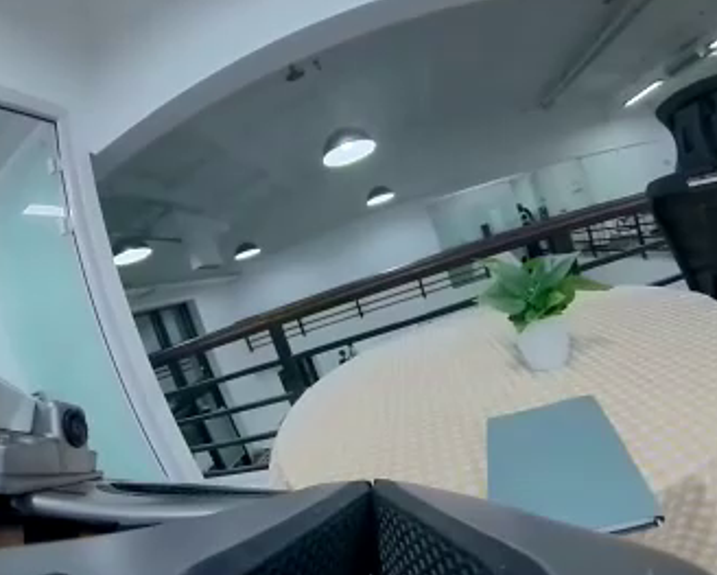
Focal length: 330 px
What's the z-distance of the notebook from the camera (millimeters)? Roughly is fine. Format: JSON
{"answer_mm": 278}
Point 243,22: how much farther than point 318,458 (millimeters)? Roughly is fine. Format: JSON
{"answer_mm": 846}
